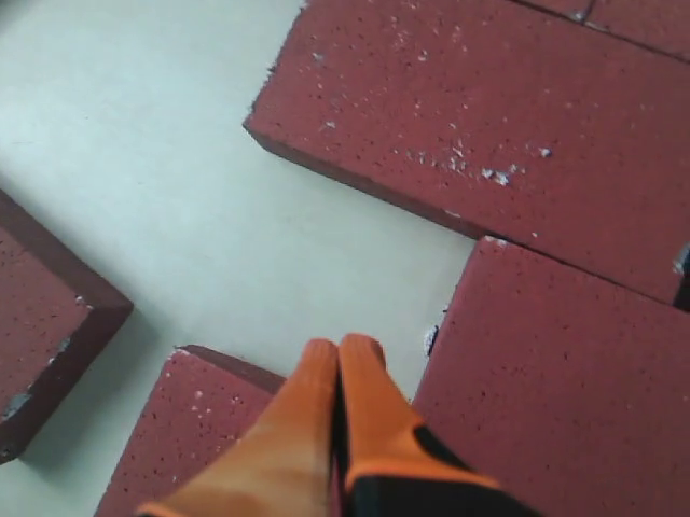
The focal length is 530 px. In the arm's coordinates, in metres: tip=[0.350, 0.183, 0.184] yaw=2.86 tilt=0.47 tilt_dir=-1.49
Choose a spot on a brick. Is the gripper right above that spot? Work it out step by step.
Brick: at (554, 387)
Where the gripper would land: (395, 317)
Error right in the picture: about 0.079 m
Error up in the picture: about -0.028 m
Picture right, in the arm's axes = (cos(yaw), sin(yaw)) = (cos(2.86), sin(2.86)) = (-0.961, 0.278)
Picture up, in the arm's axes = (-sin(yaw), cos(yaw)) = (-0.278, -0.961)
Move = error right * picture right + error up * picture up = 0.079 * (-0.961, 0.278) + (-0.028) * (-0.278, -0.961) = (-0.068, 0.049) m
Goal = tip + move = (0.350, 0.183) + (-0.068, 0.049) = (0.282, 0.232) m
Distance to move = sqrt((-0.068)^2 + 0.049^2) = 0.084 m
Lined up (within 0.02 m)? 0.084 >= 0.02, so no
